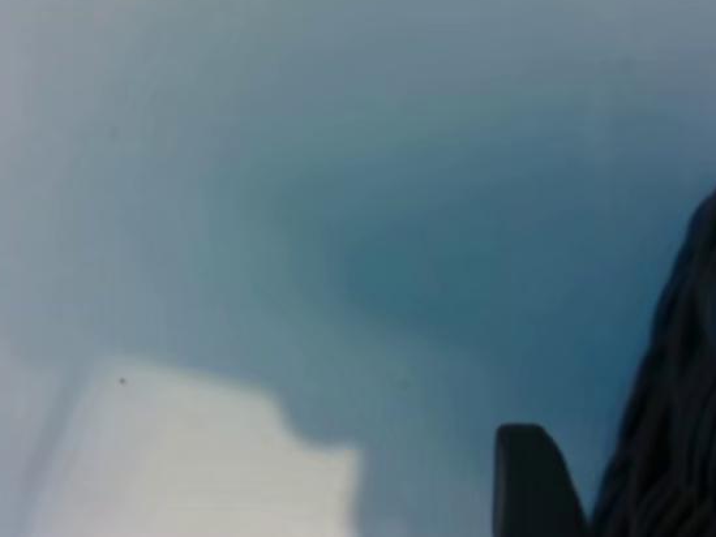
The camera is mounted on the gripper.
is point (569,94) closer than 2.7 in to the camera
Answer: no
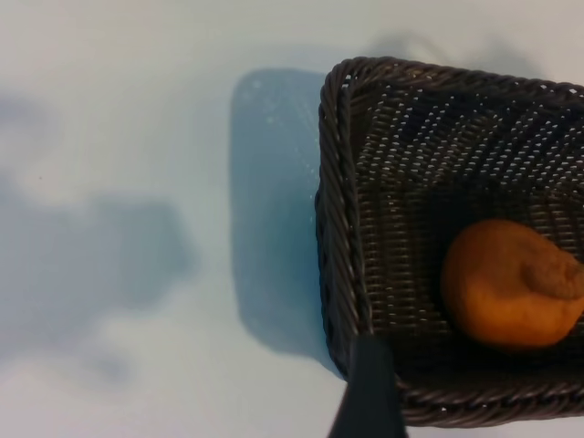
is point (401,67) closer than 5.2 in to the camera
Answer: no
